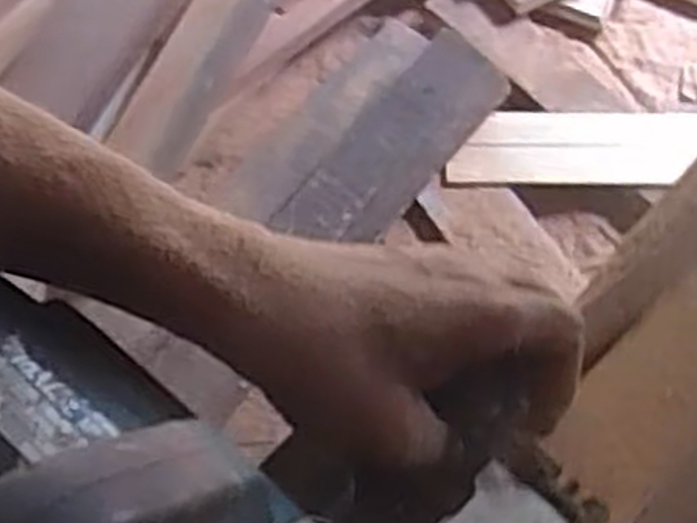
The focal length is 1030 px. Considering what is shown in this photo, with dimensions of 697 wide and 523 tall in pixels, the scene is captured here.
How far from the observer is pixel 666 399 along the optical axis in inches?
16.00

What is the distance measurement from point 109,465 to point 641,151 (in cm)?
114.8

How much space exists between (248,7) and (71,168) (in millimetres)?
1077

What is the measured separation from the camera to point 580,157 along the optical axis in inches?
51.38

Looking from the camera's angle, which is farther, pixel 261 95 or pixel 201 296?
pixel 261 95

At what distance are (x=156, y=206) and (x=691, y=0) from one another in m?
1.23

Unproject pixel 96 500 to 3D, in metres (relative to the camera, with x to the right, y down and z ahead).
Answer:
(-0.054, 0.052, 0.231)

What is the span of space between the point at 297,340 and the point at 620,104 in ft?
3.67

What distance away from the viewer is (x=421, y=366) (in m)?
0.35

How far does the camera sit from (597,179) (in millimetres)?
1291

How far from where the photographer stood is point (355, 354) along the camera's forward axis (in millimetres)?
336

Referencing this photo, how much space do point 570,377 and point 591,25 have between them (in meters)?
1.12

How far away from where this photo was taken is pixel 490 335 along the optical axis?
0.36 m

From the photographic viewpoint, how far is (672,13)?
1400 mm

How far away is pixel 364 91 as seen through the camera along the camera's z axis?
138.8 cm

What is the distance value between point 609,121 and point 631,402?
965 mm

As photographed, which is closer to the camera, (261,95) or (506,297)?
(506,297)

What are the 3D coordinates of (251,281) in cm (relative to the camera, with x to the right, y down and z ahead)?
(-3.0, 0.7, 33.4)

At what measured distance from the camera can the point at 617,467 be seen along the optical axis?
39.9 centimetres

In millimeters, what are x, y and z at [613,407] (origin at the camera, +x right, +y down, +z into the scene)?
(107, 59, 408)
